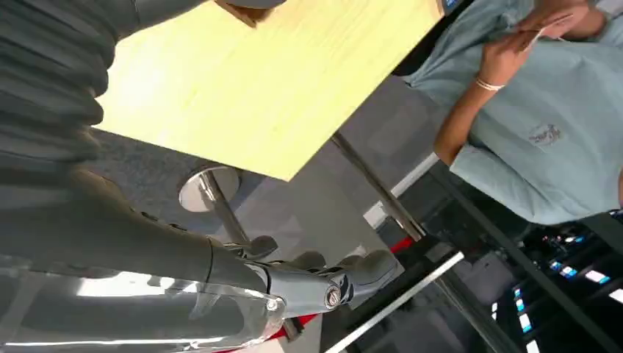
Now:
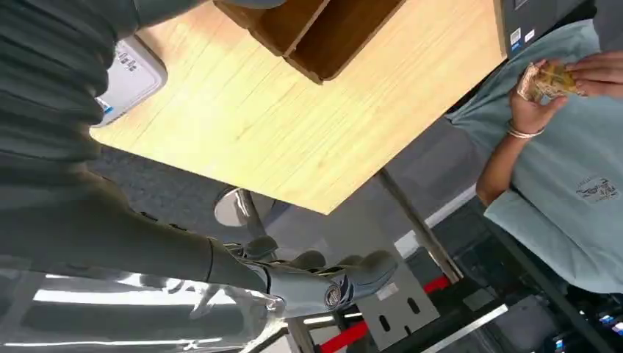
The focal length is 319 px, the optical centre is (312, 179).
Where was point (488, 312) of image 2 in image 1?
[447, 260]
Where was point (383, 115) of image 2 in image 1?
[332, 74]
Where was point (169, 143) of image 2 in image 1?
[113, 107]
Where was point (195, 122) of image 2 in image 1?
[138, 84]
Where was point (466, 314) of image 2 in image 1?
[428, 265]
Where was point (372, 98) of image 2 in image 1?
[319, 56]
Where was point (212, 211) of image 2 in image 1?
[177, 197]
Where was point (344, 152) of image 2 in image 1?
[297, 114]
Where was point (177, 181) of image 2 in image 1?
[136, 169]
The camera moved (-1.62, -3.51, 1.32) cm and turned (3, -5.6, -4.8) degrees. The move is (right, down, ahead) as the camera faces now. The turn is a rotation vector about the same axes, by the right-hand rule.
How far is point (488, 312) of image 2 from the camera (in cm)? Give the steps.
In image 1: (447, 260)
Lens distortion: small
With the camera's turn undone = (447, 260) rotated by (-3, 5.6, 4.8) degrees = (479, 296)
Disparity in y = 296 - 312 = -16 px
Pixels from centre = 296 - 179 = 117 px
Depth = (focal length * move down - pixels from centre * move ahead) / disparity = (319 * (-3.51) - 117 * 1.32) / (-16) = (-1119.69 - 154.44) / (-16) = -1274.13 / (-16) = 79.6 cm
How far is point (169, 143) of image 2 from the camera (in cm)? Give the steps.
In image 1: (113, 107)
Lens distortion: small
With the camera's turn undone = (113, 107) rotated by (-3, 5.6, 4.8) degrees = (161, 114)
Disparity in y = 114 - 143 = -29 px
Pixels from centre = 114 - 179 = -65 px
Depth = (focal length * move down - pixels from centre * move ahead) / disparity = (319 * (-3.51) - (-65) * 1.32) / (-29) = (-1119.69 - (-85.8)) / (-29) = -1033.89 / (-29) = 35.7 cm
